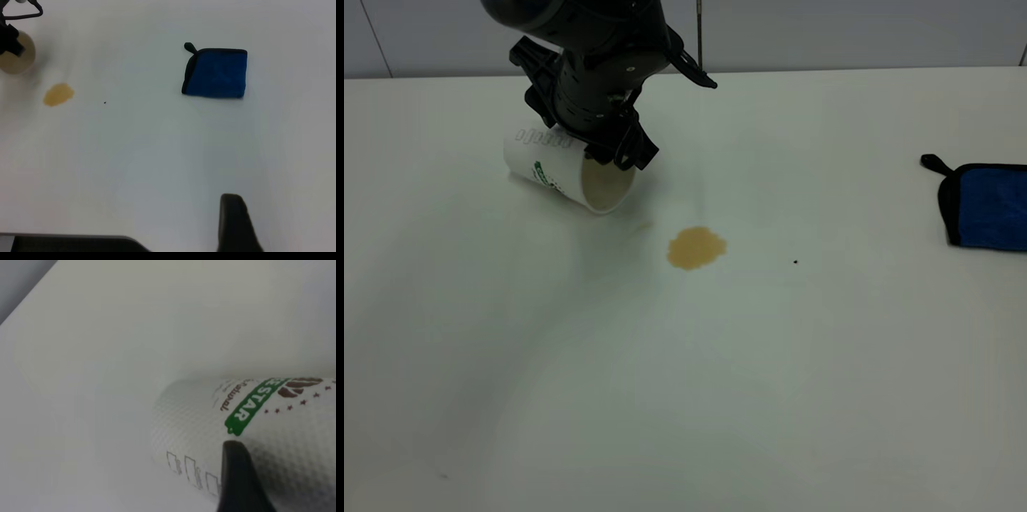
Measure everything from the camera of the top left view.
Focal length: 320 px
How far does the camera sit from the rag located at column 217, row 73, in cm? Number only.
59.5

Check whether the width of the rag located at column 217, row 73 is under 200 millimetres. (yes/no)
yes

